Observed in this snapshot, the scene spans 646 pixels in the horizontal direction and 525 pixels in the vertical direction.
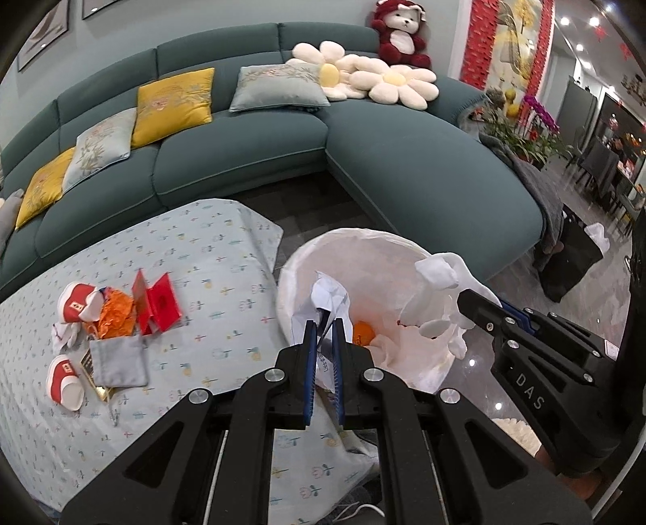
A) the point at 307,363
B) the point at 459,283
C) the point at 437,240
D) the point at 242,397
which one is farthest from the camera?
the point at 437,240

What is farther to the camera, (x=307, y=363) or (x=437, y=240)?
(x=437, y=240)

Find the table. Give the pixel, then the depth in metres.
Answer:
[210,258], 0.374 metres

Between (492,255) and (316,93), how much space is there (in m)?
0.928

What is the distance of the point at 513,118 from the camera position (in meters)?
1.558

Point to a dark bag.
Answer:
(573, 258)

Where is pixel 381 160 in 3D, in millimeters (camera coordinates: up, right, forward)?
(306, 172, 689)

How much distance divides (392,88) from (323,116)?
0.477 meters

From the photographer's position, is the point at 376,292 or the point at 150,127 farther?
the point at 150,127

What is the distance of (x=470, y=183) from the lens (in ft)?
2.047

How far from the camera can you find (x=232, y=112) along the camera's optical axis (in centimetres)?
90.0

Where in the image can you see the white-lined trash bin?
[363, 246]

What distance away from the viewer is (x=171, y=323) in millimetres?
293

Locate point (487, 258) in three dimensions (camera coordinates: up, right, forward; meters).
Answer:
(0.010, 0.395, 0.509)

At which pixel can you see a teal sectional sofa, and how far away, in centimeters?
(403, 169), 64.4 centimeters

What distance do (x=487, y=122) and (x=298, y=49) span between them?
4.344 ft

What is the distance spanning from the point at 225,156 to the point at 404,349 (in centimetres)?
81.5

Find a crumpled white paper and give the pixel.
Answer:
[328,297]

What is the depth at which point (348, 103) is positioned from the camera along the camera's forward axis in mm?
1029

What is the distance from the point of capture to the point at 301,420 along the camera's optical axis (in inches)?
2.59

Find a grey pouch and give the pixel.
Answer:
(117, 361)

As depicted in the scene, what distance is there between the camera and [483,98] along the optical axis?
3.240ft

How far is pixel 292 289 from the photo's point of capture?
304 mm
